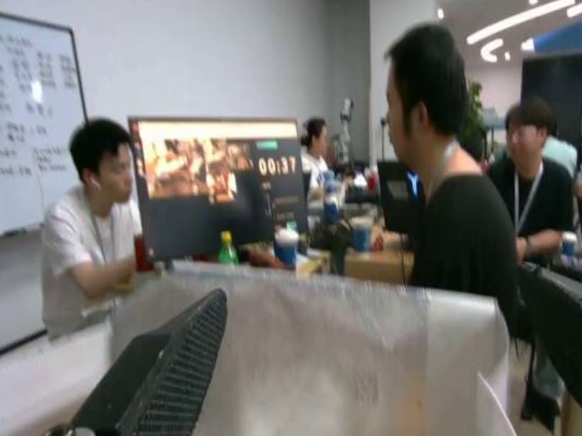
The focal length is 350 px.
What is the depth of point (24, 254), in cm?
210.2
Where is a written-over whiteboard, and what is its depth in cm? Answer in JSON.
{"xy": [37, 90], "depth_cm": 196.8}
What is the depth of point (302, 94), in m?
4.718
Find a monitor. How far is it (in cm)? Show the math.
Location: (211, 175)
Edges: (137, 190), (301, 171)
Size in pixels = √((301 − 137)² + (190 − 171)²) = 165 px
True size ≈ 58.2 cm
Distance = focal length × true size ÷ size in pixels = 350 × 58.2 ÷ 165 = 123.5 cm
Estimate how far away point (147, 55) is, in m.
2.632
